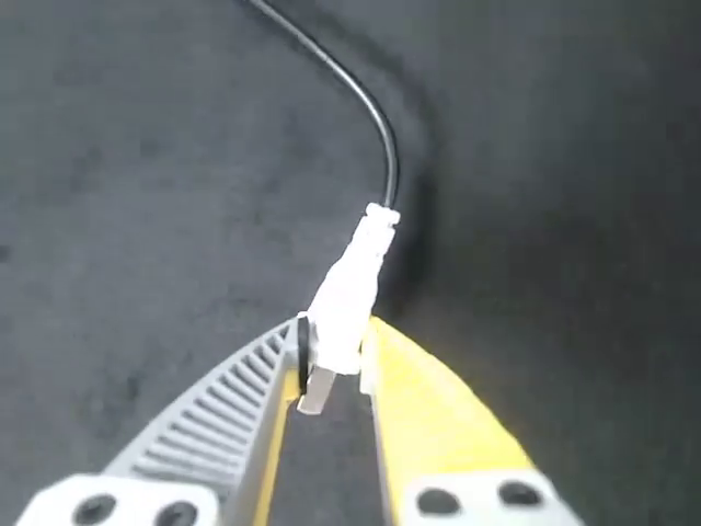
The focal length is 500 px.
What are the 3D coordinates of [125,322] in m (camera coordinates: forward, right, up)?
(0.166, -0.071, -0.022)

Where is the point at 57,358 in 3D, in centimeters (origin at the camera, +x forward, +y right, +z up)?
(17.3, -9.8, -3.5)

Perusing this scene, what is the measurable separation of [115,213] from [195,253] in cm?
2.9

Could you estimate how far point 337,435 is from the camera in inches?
6.30

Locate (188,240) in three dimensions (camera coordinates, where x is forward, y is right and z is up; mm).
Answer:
(156, -47, 5)

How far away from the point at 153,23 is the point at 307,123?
0.053m

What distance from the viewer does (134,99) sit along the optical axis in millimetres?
150

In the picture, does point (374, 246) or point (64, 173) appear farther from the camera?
point (64, 173)

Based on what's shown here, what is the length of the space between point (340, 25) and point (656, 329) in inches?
4.74

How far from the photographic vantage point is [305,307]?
15.4 centimetres

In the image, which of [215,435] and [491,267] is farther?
[491,267]

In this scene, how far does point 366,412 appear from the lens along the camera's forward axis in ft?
0.515

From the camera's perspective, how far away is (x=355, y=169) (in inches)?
5.63

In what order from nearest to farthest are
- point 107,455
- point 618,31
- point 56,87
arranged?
point 618,31, point 56,87, point 107,455

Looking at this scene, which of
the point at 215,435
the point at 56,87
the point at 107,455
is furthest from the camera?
the point at 107,455

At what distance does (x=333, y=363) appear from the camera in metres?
0.122

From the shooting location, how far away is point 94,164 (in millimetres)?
156

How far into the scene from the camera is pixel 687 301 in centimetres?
13.5

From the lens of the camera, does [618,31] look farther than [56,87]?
No

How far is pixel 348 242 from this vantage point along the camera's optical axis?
0.484ft

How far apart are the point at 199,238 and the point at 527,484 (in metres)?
0.115

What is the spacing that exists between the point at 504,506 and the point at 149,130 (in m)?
0.135

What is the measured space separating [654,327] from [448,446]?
0.287 ft
